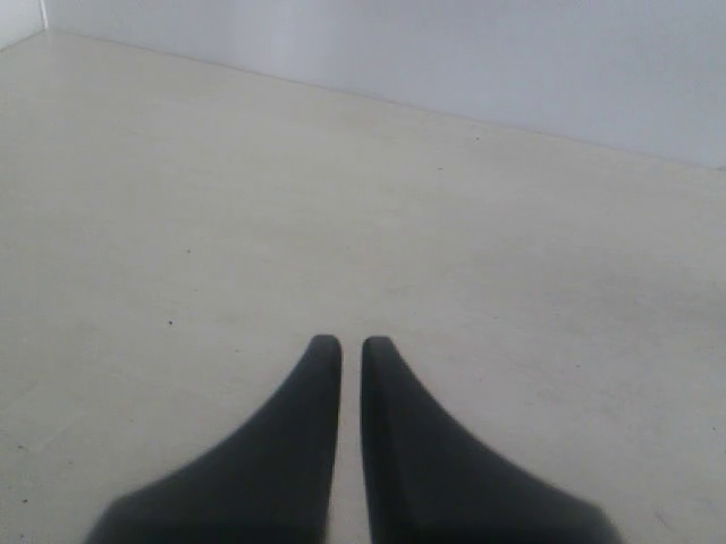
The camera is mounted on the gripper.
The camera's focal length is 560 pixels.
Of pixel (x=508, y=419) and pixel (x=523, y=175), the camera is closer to pixel (x=508, y=419).
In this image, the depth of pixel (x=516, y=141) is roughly 62.2 cm.
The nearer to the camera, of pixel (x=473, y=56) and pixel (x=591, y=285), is pixel (x=591, y=285).
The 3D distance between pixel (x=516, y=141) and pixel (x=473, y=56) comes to 10.4 cm.
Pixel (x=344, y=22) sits 59.5 cm from the camera.
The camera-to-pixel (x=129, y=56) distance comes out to 62.6 cm.
